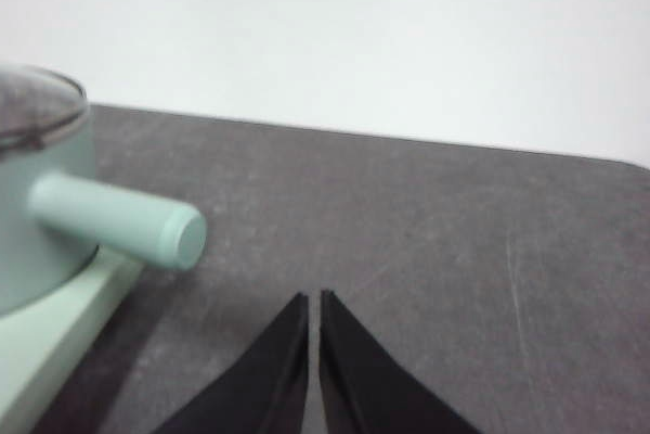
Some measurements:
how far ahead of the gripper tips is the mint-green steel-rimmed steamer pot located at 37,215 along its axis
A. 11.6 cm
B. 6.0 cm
A
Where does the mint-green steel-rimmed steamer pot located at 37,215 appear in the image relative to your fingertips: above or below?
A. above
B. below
A
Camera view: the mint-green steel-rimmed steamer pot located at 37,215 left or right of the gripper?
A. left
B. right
A
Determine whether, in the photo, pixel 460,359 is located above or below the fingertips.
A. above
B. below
B
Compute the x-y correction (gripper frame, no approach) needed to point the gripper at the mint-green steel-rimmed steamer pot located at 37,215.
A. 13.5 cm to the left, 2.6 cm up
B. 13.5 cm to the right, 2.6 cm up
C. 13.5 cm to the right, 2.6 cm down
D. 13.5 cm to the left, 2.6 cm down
D
